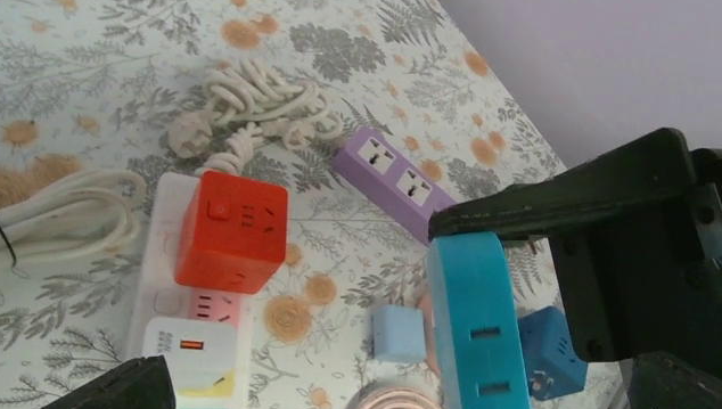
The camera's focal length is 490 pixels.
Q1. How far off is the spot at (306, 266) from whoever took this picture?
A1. ~43.3 cm.

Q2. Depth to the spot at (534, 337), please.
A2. ~45.6 cm.

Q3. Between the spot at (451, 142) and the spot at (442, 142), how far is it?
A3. ~1.5 cm.

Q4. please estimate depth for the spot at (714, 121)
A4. ~61.5 cm.

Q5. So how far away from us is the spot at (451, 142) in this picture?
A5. ~61.3 cm.

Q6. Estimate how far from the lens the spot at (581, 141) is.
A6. ~74.6 cm.

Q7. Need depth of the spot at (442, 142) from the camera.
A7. ~60.5 cm.

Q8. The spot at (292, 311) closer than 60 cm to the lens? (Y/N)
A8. Y.

